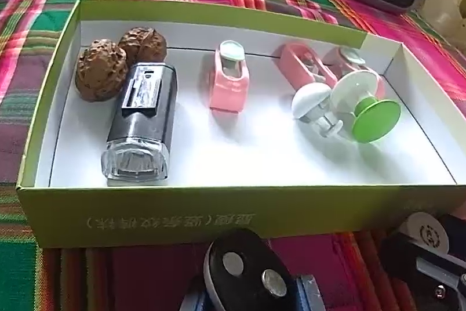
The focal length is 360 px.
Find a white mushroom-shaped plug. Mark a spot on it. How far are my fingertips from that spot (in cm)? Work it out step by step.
Where the fingertips would meet: pixel (249, 288), depth ≈ 13.1 cm
White mushroom-shaped plug: pixel (310, 100), depth ≈ 18.6 cm
Ahead = object depth - fingertip depth = 18.6 - 13.1 = 5.5 cm
Right of the fingertips ≈ 3.3 cm
Down from the fingertips ≈ -8.6 cm
Total distance = sqrt(ahead^2 + right^2 + down^2) = sqrt(5.5^2 + 3.3^2 + (-8.6)^2) = 10.7 cm
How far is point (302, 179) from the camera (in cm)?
17.7
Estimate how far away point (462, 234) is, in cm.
16.1
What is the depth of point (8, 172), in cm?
13.4
